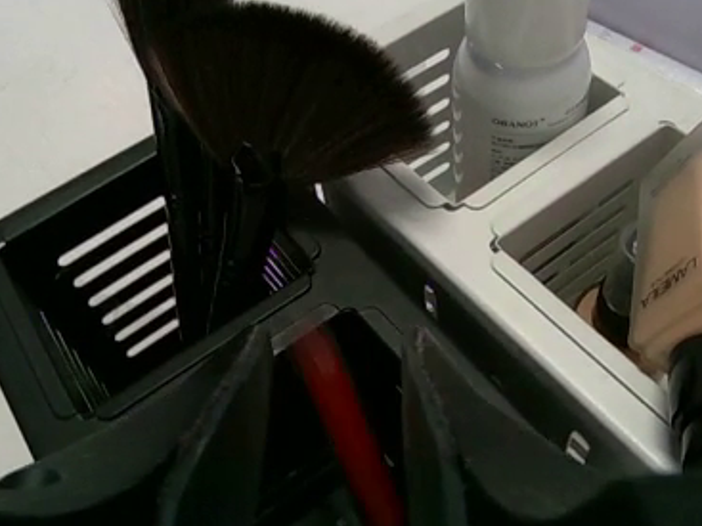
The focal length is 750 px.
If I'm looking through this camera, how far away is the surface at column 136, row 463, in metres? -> 0.082 m, roughly.
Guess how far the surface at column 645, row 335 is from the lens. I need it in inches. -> The camera is 7.2 in from the surface at column 645, row 335.
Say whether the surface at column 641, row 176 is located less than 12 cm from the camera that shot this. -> No.
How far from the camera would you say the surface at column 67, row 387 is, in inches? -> The camera is 8.2 in from the surface at column 67, row 387.
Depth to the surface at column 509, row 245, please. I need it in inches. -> The surface at column 509, row 245 sits about 8.6 in away.
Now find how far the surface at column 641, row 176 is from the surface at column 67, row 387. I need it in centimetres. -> 18.8 cm or so.
